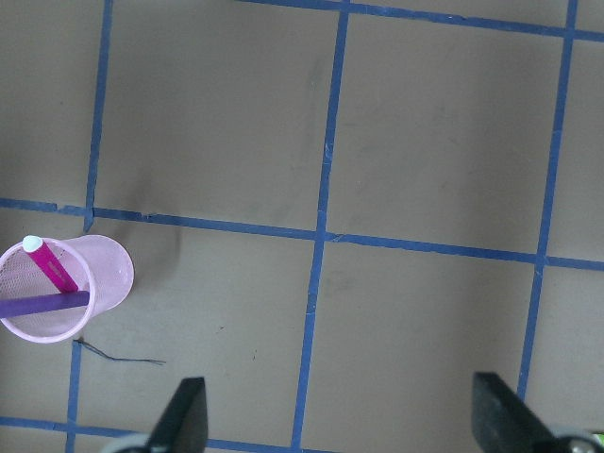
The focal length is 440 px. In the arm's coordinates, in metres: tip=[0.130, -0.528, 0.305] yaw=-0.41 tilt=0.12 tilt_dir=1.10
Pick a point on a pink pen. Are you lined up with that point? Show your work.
Pink pen: pixel (34, 245)
Spot straight below the gripper: (314, 282)
Error right in the image: about -0.231 m
Error up in the image: about 0.050 m
Image right, in the arm's axes = (cos(yaw), sin(yaw)) = (cos(-0.41), sin(-0.41)) = (0.917, -0.399)
Image up, in the arm's axes = (-sin(yaw), cos(yaw)) = (0.399, 0.917)
Move = error right * image right + error up * image up = -0.231 * (0.917, -0.399) + 0.050 * (0.399, 0.917) = (-0.192, 0.138) m
Target = tip + move = (0.130, -0.528) + (-0.192, 0.138) = (-0.062, -0.390) m
Distance to move = sqrt((-0.192)^2 + 0.138^2) = 0.236 m
Lined up (within 0.02 m)? 0.236 >= 0.02, so no
